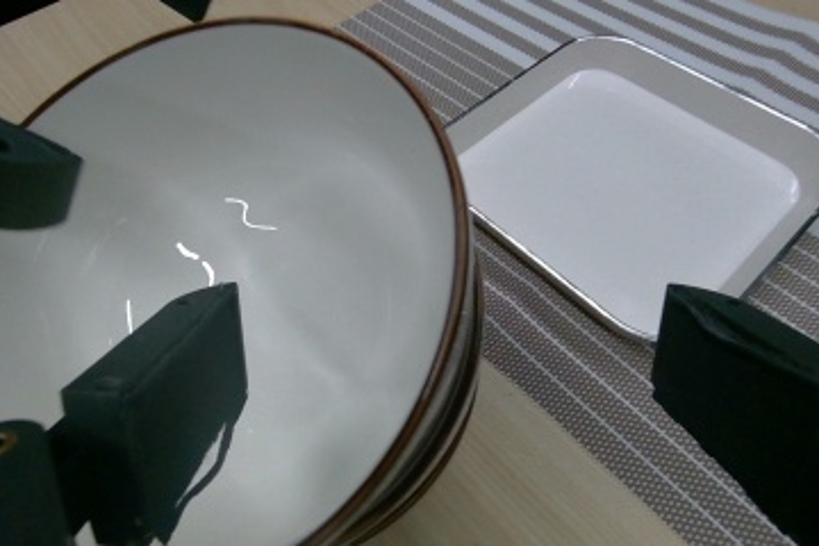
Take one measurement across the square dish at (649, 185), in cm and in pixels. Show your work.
Physical size ~ 15.3 cm
Opposite edges: (521, 75), (763, 271)
Apparent size = sqrt((763 - 521)**2 + (271 - 75)**2) = 311 px
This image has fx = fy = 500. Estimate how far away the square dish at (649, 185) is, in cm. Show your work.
Depth = focal length * physical size / apparent size = 500 * 15.3 / 311 = 24.6 cm
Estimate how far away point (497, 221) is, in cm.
23.9
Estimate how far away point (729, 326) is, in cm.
7.7
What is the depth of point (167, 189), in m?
0.147
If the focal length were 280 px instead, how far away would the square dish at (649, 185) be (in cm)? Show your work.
Depth = focal length * physical size / apparent size = 280 * 15.3 / 311 = 13.8 cm
